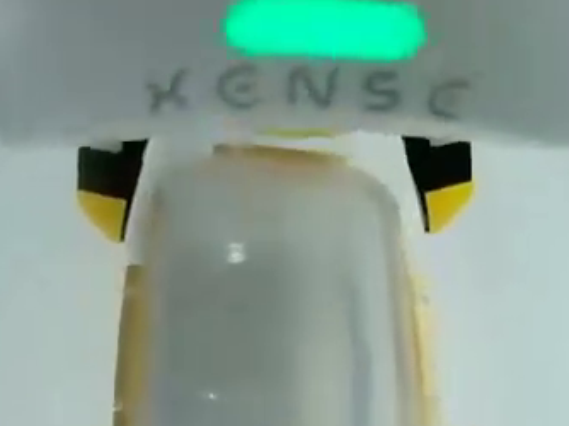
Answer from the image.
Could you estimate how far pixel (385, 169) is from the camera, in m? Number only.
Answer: 0.275
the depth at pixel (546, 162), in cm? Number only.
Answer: 34.3
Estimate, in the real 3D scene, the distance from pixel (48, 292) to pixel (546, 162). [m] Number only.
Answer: 0.491
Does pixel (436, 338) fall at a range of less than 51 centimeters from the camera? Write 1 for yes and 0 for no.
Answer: 1
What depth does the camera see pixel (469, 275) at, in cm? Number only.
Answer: 23.8
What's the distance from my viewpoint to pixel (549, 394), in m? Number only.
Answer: 0.197
